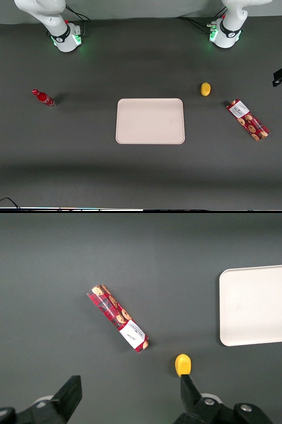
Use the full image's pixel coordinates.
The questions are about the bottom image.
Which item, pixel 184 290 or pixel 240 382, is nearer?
pixel 184 290

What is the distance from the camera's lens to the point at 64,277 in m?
0.56

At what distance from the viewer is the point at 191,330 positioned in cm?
59.8

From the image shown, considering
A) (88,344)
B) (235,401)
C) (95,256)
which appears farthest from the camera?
(235,401)

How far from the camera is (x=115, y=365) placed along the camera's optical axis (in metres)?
0.61

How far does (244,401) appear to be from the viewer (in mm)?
644

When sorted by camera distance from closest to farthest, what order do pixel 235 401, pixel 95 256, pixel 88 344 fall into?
pixel 95 256 < pixel 88 344 < pixel 235 401

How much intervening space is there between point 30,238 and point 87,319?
311 mm

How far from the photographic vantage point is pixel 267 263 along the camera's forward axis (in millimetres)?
570

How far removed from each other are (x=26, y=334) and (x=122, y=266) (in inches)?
15.93

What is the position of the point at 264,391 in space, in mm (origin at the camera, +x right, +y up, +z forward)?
(462, -266, 639)

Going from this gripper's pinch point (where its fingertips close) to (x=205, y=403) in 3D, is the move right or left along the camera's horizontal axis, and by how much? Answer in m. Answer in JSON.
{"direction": "right", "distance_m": 0.050}

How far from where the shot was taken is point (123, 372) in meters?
0.61

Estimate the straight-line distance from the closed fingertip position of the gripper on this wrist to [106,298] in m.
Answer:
0.36

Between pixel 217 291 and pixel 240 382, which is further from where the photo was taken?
pixel 240 382

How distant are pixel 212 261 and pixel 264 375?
46.4cm

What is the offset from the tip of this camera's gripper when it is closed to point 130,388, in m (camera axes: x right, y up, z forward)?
(-0.032, -0.199, 0.462)

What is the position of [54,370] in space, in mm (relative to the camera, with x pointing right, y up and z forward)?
(-313, -177, 608)

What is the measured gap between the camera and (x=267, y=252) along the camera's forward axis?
564mm

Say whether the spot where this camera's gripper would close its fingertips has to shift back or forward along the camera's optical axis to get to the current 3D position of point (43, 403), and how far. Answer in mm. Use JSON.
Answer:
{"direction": "back", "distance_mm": 59}

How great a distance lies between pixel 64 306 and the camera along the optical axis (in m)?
0.57

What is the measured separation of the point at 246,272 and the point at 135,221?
0.40m

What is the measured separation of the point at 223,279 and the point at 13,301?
70.8 cm

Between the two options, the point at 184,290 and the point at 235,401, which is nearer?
the point at 184,290

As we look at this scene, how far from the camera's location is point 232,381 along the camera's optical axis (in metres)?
0.63

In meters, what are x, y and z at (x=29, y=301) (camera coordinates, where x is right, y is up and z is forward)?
(-0.379, 0.063, 0.569)

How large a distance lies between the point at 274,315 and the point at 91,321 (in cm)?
63.6
